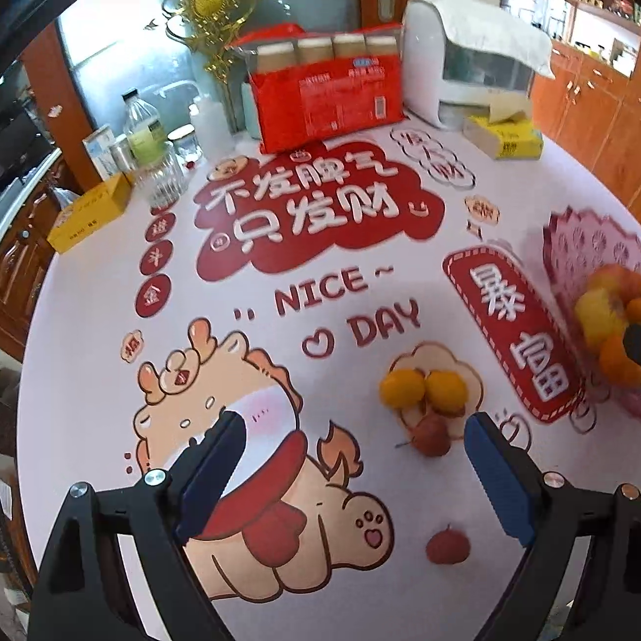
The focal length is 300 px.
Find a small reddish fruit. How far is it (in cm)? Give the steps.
Pixel: (430, 436)
Edges: (418, 452), (447, 423)
Size in the image = √((447 − 418)² + (452 − 423)²) = 41 px
Actual size ≈ 3.0 cm
Distance = focal length × actual size ÷ size in the image = 300 × 3.0 ÷ 41 = 22.0 cm
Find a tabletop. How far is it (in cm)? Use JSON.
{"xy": [105, 315], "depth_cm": 29.8}
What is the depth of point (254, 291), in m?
0.305
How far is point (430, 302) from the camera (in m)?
0.293
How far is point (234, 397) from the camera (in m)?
0.251
